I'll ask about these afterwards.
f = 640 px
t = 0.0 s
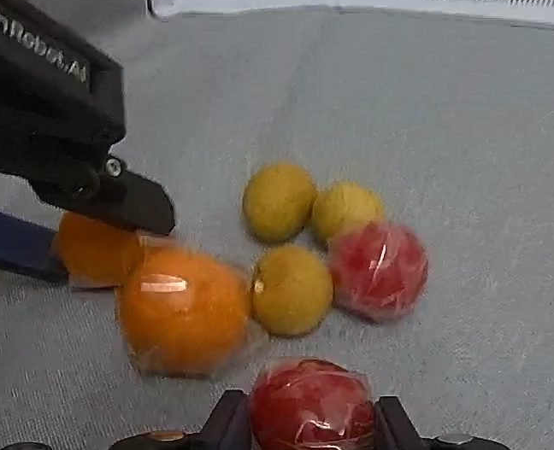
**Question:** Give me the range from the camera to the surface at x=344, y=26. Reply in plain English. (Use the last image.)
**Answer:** The surface at x=344, y=26 appears at a camera distance of 36.8 centimetres.

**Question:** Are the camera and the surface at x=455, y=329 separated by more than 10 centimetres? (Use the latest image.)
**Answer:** Yes

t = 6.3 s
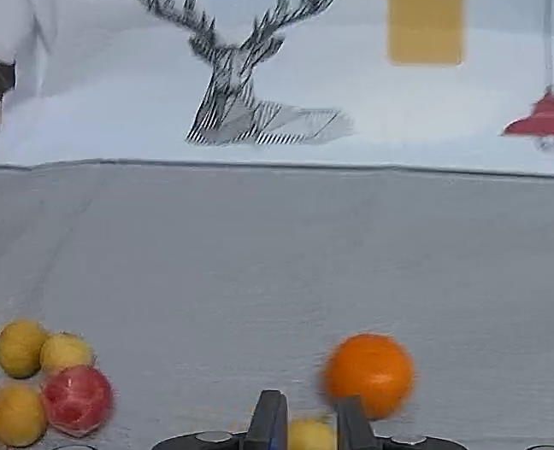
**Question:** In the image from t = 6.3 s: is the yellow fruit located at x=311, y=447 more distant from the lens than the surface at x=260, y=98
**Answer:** No

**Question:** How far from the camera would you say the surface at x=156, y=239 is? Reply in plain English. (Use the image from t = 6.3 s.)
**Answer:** The range from the camera to the surface at x=156, y=239 is 38.5 centimetres.

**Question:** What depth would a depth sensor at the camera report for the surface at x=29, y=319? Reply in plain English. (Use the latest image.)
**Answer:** The z-distance from the camera to the surface at x=29, y=319 is 33.6 centimetres.

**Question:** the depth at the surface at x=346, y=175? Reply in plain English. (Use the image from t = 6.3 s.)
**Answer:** The estimated depth of the surface at x=346, y=175 from the camera is 42.2 centimetres.

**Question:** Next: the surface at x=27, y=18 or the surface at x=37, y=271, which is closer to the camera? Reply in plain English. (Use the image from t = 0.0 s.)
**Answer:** Comparing the surface at x=27, y=18 and the surface at x=37, y=271, the smaller distance from the camera belongs to the surface at x=27, y=18.

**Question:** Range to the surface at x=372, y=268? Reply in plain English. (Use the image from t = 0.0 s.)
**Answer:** The z-distance from the camera to the surface at x=372, y=268 is 19.6 centimetres.

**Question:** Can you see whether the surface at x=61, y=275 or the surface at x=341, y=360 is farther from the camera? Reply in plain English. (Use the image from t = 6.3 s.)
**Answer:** Between the surface at x=61, y=275 and the surface at x=341, y=360, the greater distance from the camera belongs to the surface at x=61, y=275.

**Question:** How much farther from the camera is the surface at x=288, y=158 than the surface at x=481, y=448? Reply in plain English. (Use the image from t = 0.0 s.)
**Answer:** Compared with the surface at x=481, y=448, the surface at x=288, y=158 is farther from the lens by 18.8 centimetres.

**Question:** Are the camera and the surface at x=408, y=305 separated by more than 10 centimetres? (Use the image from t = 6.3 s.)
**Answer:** Yes

